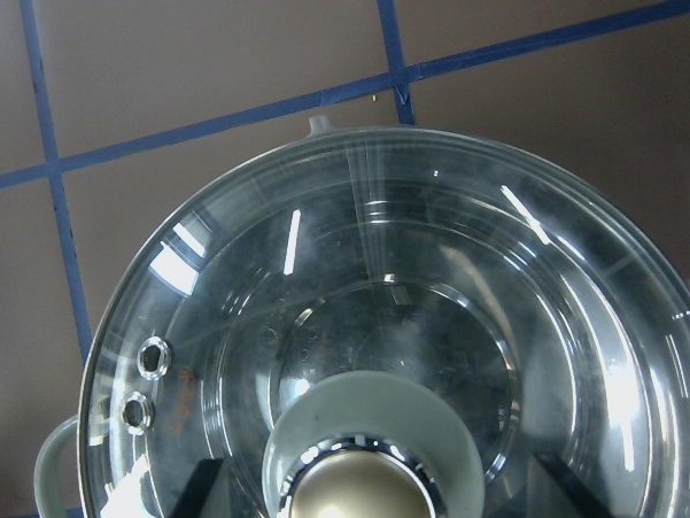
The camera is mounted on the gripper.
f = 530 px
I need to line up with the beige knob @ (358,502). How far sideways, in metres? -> Roughly 0.006 meters left for the beige knob @ (358,502).
